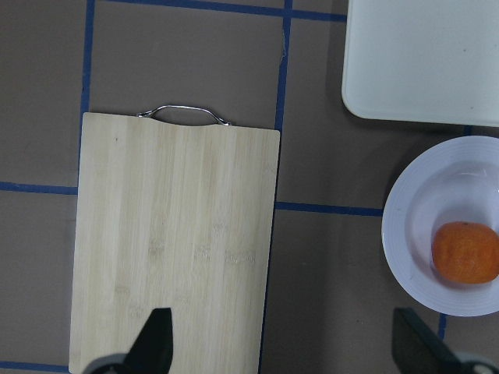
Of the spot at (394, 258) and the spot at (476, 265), the spot at (394, 258) is lower.
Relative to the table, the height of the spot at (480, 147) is 2.4 centimeters.
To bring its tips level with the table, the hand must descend 30.6 centimeters.
